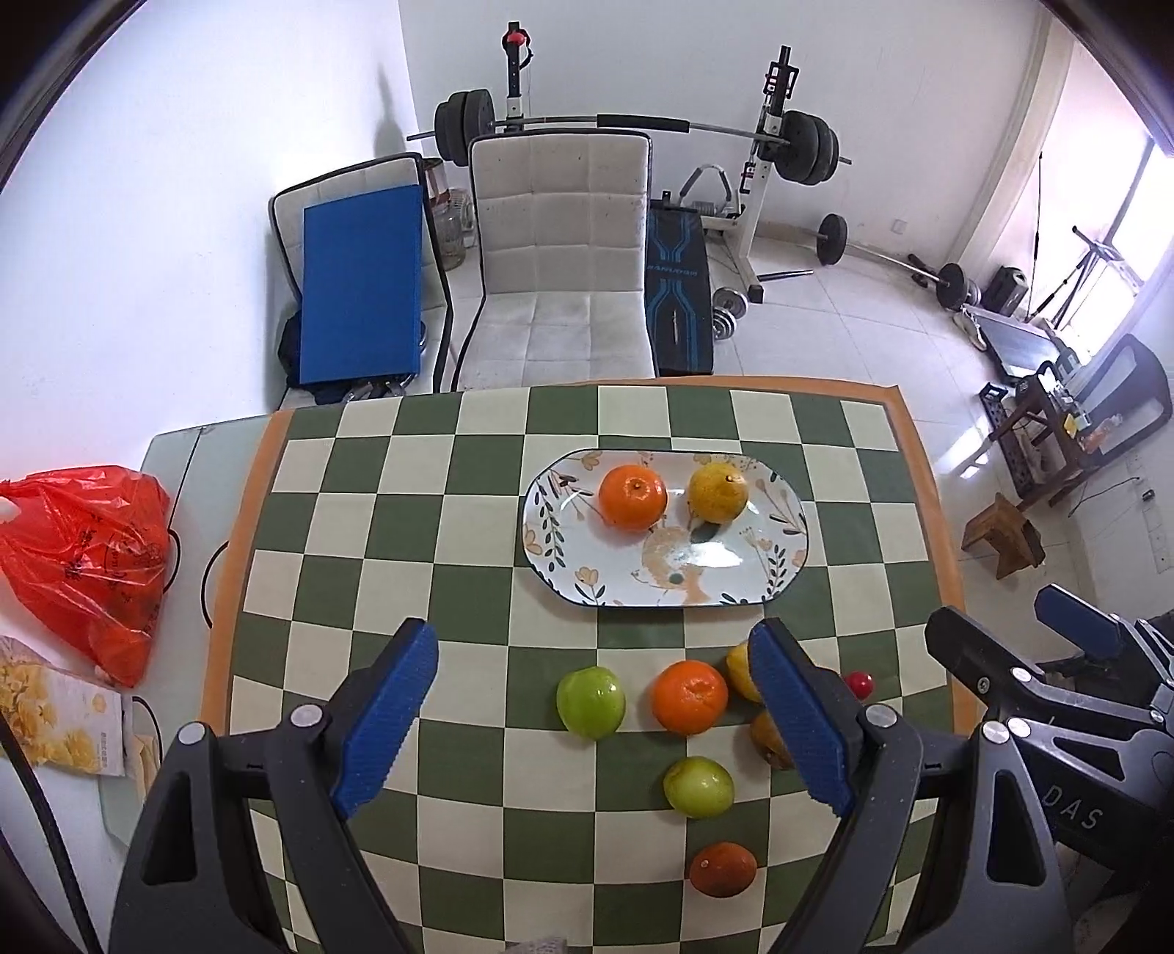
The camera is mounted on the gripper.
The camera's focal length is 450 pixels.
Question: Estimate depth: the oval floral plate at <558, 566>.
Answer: Approximately 40.4 centimeters.

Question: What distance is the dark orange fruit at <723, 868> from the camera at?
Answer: Approximately 25.1 centimeters.

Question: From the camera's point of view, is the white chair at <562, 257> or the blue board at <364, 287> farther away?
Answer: The white chair.

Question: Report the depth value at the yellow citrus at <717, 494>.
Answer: Approximately 39.0 centimeters.

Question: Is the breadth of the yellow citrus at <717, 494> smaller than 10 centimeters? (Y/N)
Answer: Y.

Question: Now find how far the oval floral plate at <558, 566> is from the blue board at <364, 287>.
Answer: Approximately 79.3 centimeters.

